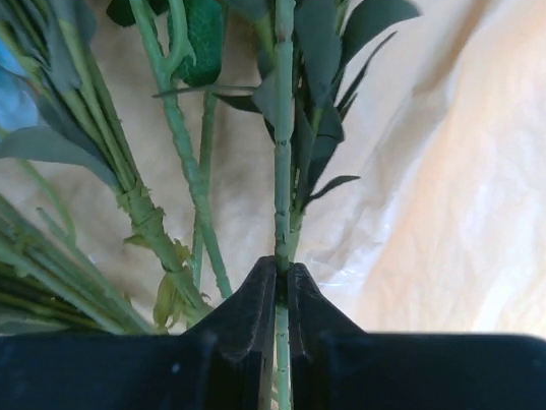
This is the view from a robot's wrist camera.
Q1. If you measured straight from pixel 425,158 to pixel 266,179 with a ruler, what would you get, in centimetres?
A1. 8.1 cm

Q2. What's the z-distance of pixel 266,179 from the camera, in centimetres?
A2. 17.5 cm

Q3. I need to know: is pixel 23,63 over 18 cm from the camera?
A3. nope

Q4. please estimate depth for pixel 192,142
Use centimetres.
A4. 15.9 cm

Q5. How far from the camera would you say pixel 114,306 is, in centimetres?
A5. 14.7 cm

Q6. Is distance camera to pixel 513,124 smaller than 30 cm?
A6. yep

